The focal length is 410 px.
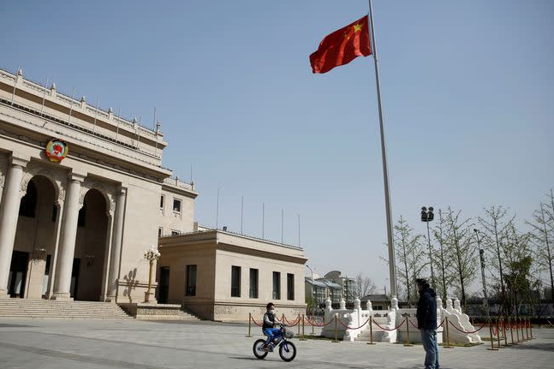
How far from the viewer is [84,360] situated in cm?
939

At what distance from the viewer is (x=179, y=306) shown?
33492 mm

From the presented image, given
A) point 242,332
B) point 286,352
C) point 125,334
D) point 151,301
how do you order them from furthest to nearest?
point 151,301, point 242,332, point 125,334, point 286,352

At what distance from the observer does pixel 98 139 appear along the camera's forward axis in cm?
3581

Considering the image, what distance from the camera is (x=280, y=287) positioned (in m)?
42.9

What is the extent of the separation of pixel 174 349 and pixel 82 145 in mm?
24180

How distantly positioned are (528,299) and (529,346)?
1333 inches

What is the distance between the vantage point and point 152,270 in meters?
34.1

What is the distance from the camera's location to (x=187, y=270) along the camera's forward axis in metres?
37.7

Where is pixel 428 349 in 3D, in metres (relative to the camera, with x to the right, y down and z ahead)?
(3.54, 3.88, 9.92)

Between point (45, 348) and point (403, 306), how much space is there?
5073 centimetres

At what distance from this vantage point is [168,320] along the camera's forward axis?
31018 mm

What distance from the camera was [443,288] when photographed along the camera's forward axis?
140ft

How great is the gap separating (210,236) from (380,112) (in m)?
21.5

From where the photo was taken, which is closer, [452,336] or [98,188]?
[452,336]

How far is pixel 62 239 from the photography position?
30.7 meters

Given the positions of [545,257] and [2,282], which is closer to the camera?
[2,282]

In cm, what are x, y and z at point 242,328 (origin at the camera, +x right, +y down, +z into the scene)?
(-224, 926, 2660)

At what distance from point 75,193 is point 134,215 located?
18.9 feet

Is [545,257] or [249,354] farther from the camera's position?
[545,257]

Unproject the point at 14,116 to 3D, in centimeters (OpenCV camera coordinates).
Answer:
(-1946, -506, 2923)

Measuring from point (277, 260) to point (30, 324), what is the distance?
25739 millimetres

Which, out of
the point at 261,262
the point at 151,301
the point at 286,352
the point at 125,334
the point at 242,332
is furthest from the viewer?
the point at 261,262
